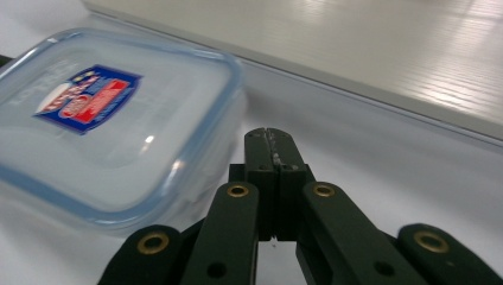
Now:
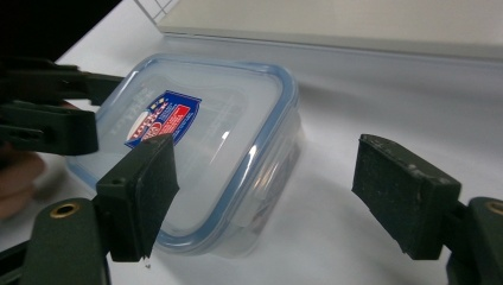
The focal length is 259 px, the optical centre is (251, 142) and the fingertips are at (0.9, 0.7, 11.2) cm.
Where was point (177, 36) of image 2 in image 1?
[105, 17]
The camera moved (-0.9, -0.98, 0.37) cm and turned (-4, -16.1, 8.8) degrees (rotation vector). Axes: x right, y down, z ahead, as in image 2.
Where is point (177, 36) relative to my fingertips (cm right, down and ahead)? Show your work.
In image 1: (105, 17)
Lens distortion: small
With the camera's turn undone = (105, 17) rotated by (4, 16.1, -8.8) degrees = (170, 27)
Shift in y = 27 - 36 = -9 px, too small to triangulate
Depth ~ 28.4 cm
Right of the camera = (x - centre x) * depth / focal length = (177 - 251) * 28.4 / 259 = -8.1 cm
Down from the camera = (y - centre y) * depth / focal length = (36 - 142) * 28.4 / 259 = -11.6 cm
From the fingertips = (right, down, depth) - fingertips = (-8.1, -11.6, 28.4) - (0.9, 0.7, 11.2) = (-9.0, -12.3, 17.2) cm
Between the fingers? no
